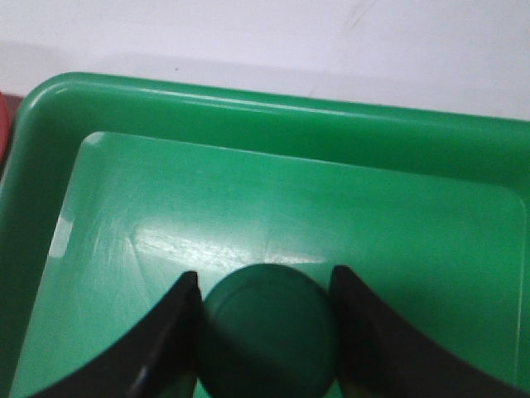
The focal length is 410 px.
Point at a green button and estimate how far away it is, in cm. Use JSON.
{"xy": [269, 333], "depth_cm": 9.9}
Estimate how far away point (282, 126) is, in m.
0.178
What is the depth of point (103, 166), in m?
0.204
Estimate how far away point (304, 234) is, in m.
0.186
